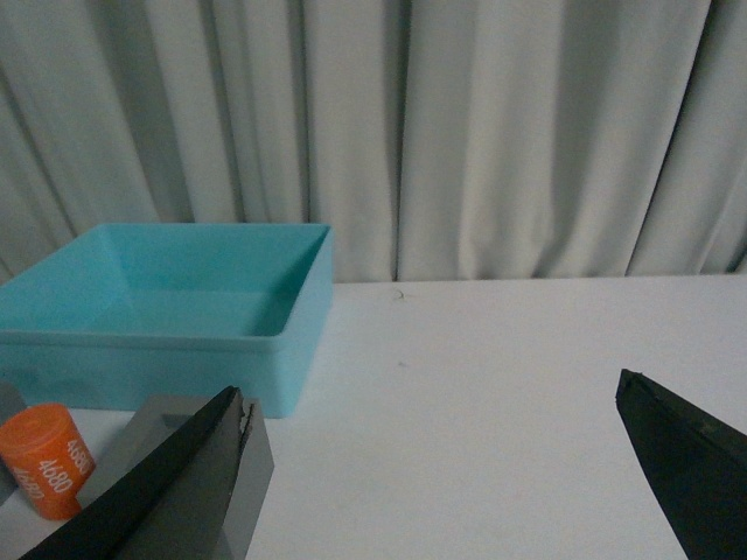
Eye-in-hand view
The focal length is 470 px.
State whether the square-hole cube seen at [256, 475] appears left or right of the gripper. left
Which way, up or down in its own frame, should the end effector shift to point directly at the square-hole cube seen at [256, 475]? down
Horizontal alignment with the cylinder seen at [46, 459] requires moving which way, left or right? left
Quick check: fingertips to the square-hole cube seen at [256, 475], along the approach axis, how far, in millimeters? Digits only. 160
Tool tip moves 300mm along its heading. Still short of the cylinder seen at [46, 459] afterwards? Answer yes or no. No.
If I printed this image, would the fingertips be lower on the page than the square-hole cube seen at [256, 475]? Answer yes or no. No.
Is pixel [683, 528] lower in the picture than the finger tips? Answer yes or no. Yes.
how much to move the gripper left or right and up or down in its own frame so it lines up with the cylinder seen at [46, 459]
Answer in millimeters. left 244, down 204
